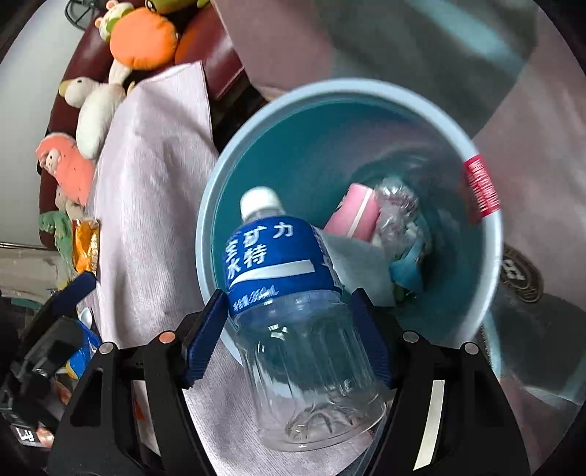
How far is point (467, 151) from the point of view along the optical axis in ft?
0.280

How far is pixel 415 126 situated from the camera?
0.117 metres

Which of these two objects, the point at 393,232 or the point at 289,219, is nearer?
the point at 289,219

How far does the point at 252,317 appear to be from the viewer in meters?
0.098

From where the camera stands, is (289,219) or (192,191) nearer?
(289,219)

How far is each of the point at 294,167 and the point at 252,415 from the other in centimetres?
24.8

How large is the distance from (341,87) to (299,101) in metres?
0.037

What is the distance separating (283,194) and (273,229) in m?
0.145

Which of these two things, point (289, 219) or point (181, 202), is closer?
point (289, 219)

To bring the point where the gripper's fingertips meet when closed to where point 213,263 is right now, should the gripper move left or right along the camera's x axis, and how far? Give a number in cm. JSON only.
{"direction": "left", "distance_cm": 7.2}

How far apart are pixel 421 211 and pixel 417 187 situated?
3.9 cm

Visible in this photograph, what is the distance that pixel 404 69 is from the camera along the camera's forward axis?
114 mm

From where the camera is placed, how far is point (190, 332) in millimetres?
78

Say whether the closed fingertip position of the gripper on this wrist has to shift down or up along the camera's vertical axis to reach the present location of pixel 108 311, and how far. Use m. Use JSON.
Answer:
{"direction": "down", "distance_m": 0.066}

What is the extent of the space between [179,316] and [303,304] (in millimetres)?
125

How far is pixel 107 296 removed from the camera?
0.227m

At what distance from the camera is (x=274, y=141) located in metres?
0.193

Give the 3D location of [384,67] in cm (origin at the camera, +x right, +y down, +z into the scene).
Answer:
(7.6, -13.6, 13.2)

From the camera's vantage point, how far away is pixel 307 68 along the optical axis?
0.202 metres

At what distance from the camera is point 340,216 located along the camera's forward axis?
0.288m

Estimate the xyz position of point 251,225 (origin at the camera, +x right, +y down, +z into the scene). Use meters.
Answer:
(-0.020, -0.006, 0.118)

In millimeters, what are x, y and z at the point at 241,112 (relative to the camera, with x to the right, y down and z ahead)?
(-115, -298, 476)

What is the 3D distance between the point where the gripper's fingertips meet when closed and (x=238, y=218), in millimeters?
121

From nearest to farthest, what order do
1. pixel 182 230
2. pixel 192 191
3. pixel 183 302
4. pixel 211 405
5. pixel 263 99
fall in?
pixel 211 405 < pixel 183 302 < pixel 182 230 < pixel 192 191 < pixel 263 99

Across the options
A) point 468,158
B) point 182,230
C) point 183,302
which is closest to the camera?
point 468,158

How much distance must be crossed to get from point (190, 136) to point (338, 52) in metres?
0.244

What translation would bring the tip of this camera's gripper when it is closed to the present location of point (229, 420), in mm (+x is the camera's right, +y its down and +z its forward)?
(-51, 116, 6)
